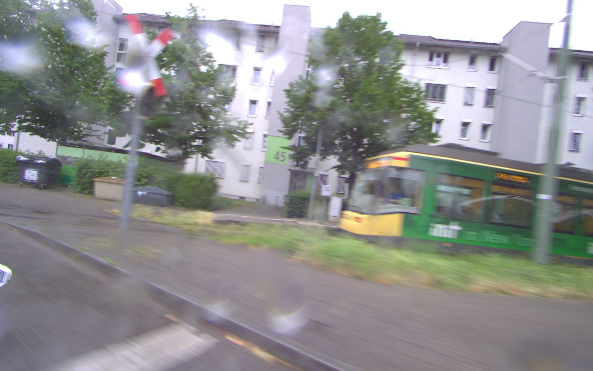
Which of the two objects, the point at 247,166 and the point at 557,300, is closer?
the point at 557,300

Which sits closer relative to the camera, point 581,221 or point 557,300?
point 557,300

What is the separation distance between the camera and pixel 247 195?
2569 cm

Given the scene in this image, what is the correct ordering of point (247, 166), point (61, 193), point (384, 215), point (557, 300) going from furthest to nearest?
point (247, 166) → point (61, 193) → point (384, 215) → point (557, 300)

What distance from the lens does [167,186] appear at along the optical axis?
46.1 ft

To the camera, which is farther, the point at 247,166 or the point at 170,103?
the point at 247,166

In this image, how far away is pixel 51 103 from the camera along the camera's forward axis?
15.8 metres

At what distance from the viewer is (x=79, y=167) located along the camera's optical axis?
1382cm

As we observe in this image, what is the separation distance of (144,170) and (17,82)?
7905 mm

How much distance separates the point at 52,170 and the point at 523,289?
1797cm

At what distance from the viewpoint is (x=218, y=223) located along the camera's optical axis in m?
10.7

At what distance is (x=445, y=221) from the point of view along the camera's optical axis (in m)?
8.86

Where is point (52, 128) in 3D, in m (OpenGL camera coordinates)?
(-14.17, 3.64, -17.57)

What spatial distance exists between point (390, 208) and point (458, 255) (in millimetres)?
2348

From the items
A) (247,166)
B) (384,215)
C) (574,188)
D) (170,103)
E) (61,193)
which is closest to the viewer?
(384,215)

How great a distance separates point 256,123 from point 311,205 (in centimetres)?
1354

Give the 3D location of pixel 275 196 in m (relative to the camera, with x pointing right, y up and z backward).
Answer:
(-1.66, -0.17, -23.25)

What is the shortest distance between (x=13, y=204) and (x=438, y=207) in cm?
1328

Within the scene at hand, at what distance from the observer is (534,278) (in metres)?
6.33

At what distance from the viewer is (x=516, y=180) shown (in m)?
9.39

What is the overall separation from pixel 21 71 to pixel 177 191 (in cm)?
1027

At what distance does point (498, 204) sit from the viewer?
30.3 ft

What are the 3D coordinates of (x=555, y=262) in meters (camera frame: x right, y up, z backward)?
(8.15, -2.09, -9.65)
